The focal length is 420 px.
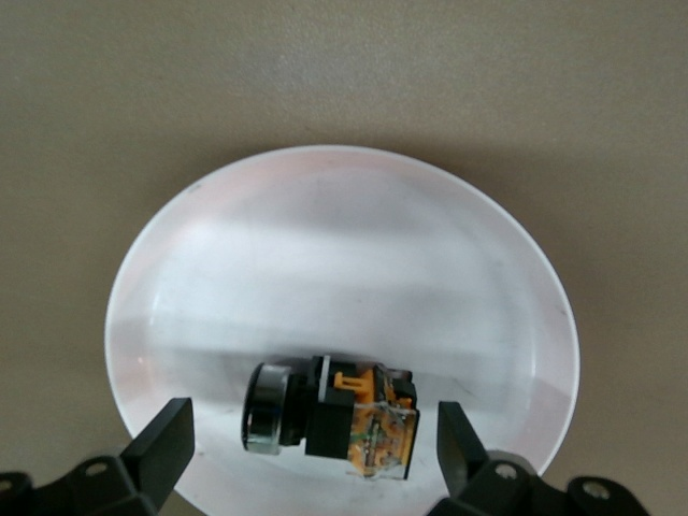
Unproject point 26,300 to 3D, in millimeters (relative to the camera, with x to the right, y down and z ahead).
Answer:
(-146, 19, 188)

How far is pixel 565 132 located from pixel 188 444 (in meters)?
0.174

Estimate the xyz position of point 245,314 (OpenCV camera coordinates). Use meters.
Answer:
(-0.043, 0.024, 0.179)

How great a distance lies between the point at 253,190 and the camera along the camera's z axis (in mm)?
157

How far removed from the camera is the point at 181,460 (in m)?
0.139

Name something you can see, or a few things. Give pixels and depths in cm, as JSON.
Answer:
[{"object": "orange switch", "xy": [344, 419], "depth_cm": 15.7}]

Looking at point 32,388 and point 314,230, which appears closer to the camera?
point 314,230

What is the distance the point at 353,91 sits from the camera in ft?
0.490

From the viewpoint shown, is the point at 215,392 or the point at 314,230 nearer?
the point at 314,230

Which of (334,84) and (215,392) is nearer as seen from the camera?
(334,84)

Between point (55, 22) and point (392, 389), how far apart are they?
0.614 feet

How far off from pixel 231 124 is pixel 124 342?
0.100 meters

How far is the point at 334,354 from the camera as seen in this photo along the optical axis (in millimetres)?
181

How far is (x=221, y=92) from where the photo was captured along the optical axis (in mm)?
153

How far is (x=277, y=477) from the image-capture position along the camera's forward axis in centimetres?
20.4

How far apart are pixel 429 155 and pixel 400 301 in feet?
0.194

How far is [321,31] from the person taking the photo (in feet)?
0.473

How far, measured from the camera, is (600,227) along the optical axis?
0.156 metres
